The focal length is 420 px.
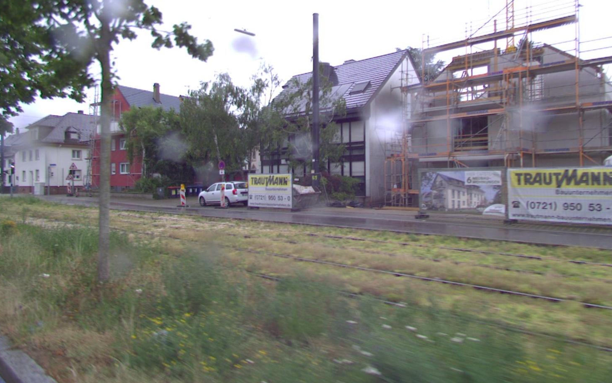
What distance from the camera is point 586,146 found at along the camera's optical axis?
1926 centimetres

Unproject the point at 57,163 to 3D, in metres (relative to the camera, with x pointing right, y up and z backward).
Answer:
(-33.80, 3.81, -57.82)

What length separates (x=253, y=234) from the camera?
1246 cm

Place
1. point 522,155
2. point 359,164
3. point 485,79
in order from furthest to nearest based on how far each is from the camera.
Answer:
point 359,164 → point 485,79 → point 522,155

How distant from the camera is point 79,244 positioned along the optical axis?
909 centimetres

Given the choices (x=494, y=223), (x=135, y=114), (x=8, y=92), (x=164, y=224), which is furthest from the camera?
(x=135, y=114)

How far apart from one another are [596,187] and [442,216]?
5317 millimetres

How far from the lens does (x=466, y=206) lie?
1548 centimetres

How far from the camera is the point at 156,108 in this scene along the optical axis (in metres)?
43.1

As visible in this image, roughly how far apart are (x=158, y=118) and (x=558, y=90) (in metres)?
34.5

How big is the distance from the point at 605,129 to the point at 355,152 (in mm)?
14799

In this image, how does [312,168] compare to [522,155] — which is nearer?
[522,155]

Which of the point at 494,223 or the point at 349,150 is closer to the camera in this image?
the point at 494,223

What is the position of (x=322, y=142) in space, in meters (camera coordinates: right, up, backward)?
(1.03, 2.99, -26.24)

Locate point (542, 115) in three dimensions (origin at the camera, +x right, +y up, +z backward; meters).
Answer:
(12.40, 3.87, -21.34)

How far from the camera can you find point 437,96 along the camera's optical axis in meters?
23.6

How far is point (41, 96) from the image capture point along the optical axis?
934 centimetres

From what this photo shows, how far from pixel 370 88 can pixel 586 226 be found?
1892 centimetres

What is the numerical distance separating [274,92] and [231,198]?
10262mm

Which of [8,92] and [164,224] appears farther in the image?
[164,224]

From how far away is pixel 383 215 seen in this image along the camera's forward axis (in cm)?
1885

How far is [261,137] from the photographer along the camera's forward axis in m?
29.8

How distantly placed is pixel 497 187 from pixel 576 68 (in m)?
8.68
